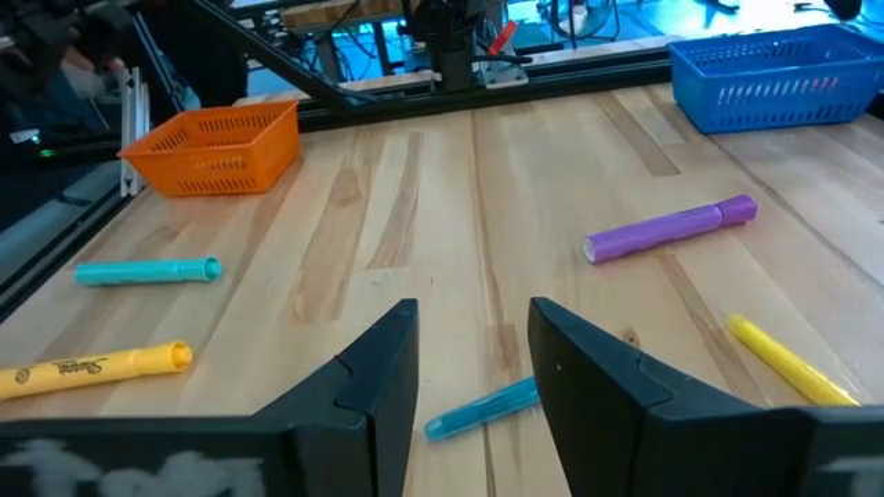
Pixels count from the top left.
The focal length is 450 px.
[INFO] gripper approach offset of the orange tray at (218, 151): 332 millimeters
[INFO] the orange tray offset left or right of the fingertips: left: 219 millimeters
